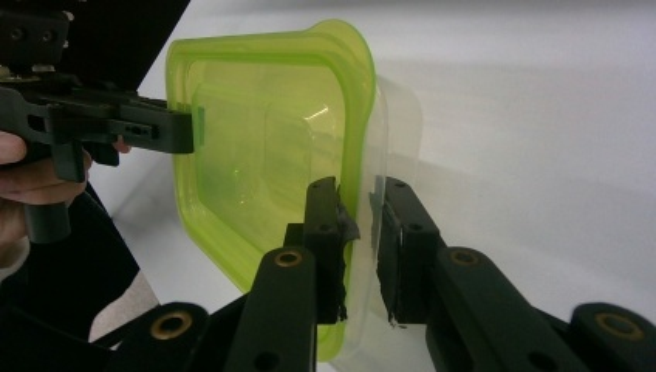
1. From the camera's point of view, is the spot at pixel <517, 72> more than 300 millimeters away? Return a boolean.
false
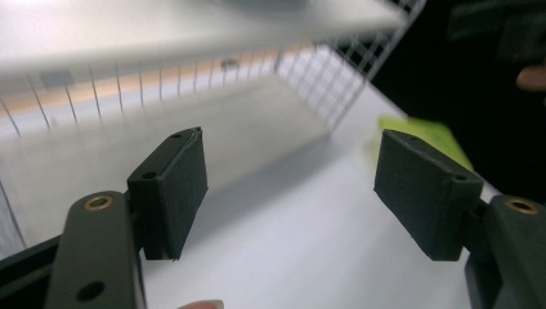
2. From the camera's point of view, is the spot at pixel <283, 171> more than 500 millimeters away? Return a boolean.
false
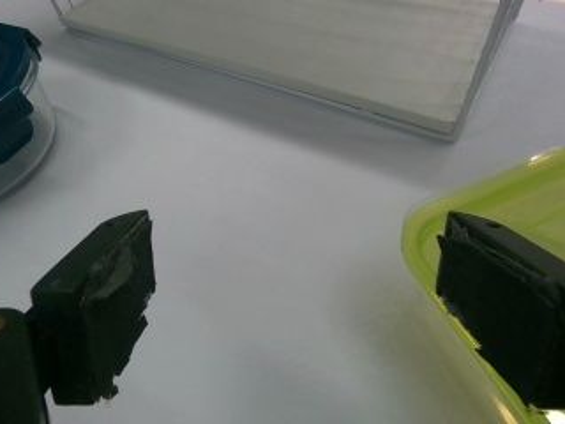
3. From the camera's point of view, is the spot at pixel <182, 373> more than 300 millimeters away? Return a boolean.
false
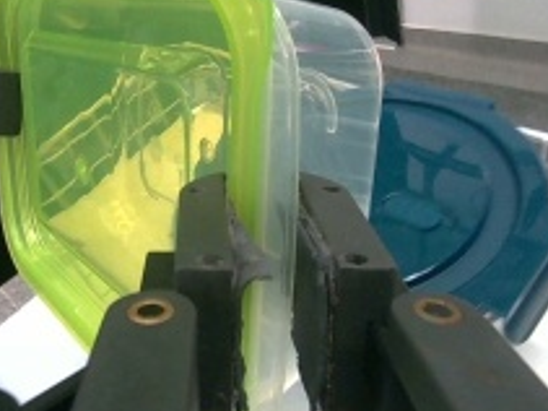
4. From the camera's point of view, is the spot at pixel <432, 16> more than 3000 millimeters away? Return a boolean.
false
